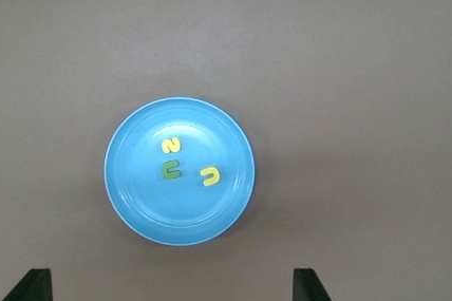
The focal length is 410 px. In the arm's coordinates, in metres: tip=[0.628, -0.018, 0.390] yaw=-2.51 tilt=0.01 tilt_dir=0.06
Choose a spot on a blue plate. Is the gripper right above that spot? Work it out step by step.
Blue plate: at (179, 160)
Spot straight below the gripper: (195, 145)
Error right in the image ≈ -0.024 m
Error up in the image ≈ -0.019 m
Image right, in the arm's axes = (cos(yaw), sin(yaw)) = (cos(-2.51), sin(-2.51)) = (-0.807, -0.590)
Image up, in the arm's axes = (-sin(yaw), cos(yaw)) = (0.590, -0.807)
Move = error right × image right + error up × image up = -0.024 × (-0.807, -0.590) + (-0.019) × (0.590, -0.807) = (0.008, 0.029) m
Goal = tip + move = (0.628, -0.018) + (0.008, 0.029) = (0.636, 0.011) m
Distance to move = √(0.008² + 0.029²) = 0.030 m
Lined up (within 0.02 m)? 0.030 ≥ 0.02, so no
